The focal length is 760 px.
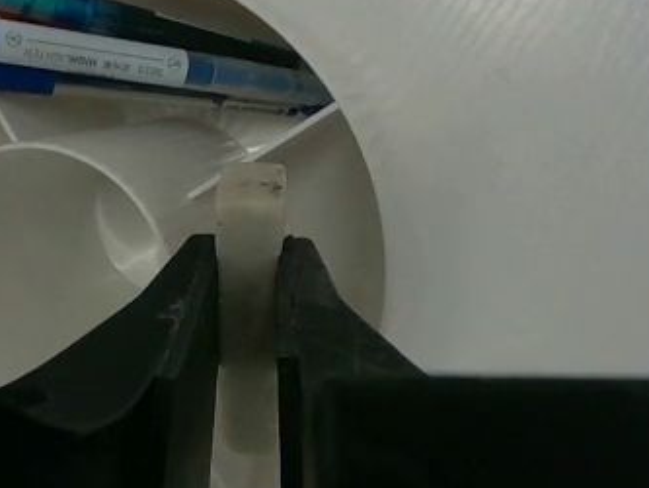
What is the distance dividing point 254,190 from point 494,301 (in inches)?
6.24

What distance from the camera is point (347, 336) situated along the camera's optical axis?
96mm

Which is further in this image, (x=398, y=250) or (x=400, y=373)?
(x=398, y=250)

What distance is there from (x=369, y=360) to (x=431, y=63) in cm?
18.4

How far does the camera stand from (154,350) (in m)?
0.091

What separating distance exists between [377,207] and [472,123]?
0.043 meters

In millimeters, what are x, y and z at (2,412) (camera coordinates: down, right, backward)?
(9, -17, -41)

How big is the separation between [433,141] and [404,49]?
0.107ft

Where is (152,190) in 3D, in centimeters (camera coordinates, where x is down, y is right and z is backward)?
(-1.2, -3.8, -16.6)

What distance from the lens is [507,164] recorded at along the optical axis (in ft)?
0.845

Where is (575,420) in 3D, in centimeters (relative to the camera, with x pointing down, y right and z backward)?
(0.8, 1.1, -3.5)

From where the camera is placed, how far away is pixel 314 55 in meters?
0.260

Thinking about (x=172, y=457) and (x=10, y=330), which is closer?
(x=172, y=457)

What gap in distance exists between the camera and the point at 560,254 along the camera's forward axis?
26.1cm

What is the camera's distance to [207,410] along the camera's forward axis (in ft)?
0.393

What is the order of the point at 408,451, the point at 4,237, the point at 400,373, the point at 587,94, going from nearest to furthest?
1. the point at 408,451
2. the point at 400,373
3. the point at 4,237
4. the point at 587,94

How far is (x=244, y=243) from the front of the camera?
0.428ft

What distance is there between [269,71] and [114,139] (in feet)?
0.183

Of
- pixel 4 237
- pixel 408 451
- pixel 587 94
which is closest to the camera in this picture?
pixel 408 451

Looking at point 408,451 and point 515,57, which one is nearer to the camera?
point 408,451

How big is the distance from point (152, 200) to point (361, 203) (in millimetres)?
112

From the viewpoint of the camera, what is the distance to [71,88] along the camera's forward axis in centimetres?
18.5

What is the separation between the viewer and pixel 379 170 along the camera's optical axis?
26.4cm
